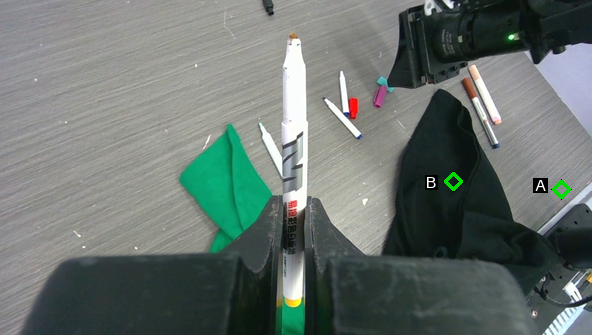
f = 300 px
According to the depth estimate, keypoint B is 46.8 cm from the camera.
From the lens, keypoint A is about 53.8 cm away.
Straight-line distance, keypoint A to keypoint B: 24.3 cm.
